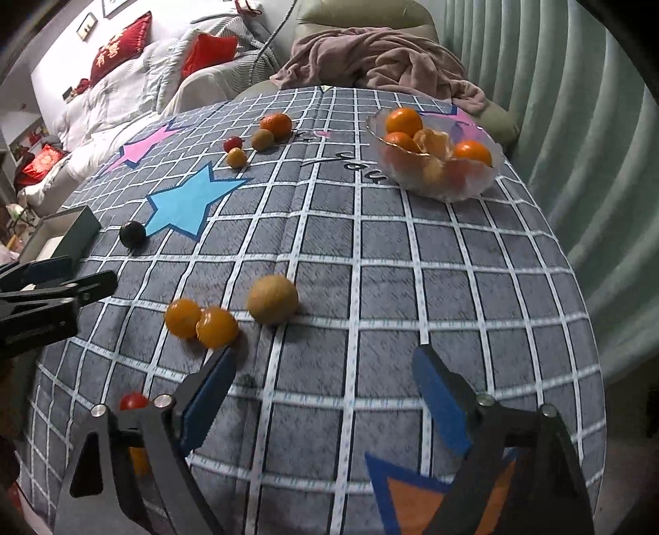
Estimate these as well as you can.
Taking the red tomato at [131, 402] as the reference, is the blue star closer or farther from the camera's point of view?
Farther.

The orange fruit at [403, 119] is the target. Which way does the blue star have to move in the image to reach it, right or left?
Right.

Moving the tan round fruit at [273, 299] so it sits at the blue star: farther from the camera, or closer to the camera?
Farther.

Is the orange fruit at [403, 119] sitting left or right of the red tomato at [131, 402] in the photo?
Right.

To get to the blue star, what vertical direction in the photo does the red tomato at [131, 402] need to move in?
Up.

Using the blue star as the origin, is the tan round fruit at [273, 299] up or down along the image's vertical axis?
Down.

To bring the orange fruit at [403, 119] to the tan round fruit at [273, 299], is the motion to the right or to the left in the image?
Left.

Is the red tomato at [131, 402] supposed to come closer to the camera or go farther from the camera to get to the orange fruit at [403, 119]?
Farther.

